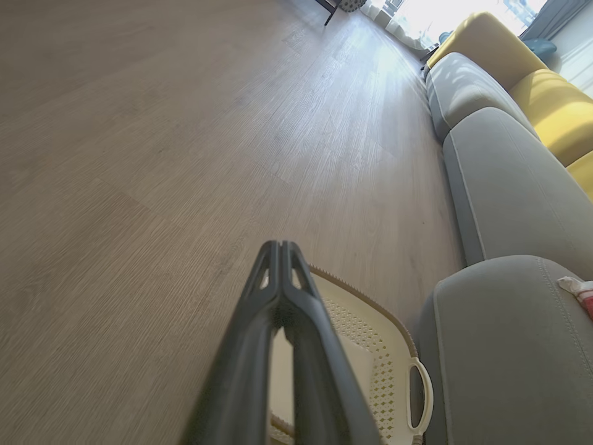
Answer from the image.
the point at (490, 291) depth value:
60 centimeters
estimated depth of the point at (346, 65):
179 centimeters
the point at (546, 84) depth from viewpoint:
212 centimeters
